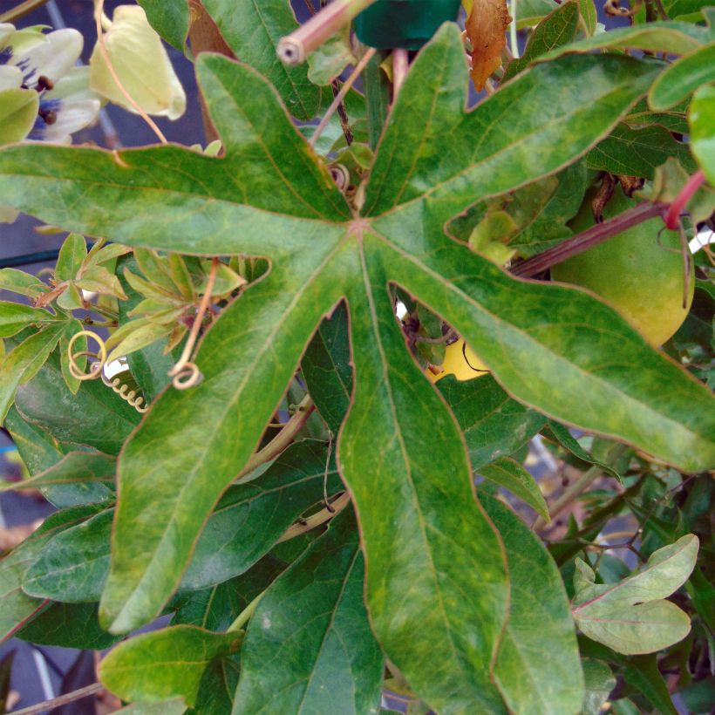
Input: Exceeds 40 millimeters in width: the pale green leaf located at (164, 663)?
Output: no
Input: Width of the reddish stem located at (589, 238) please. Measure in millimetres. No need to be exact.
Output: around 4 millimeters
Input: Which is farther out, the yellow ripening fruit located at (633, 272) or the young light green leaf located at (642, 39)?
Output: the yellow ripening fruit
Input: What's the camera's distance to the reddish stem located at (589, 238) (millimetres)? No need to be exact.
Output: around 293 millimeters
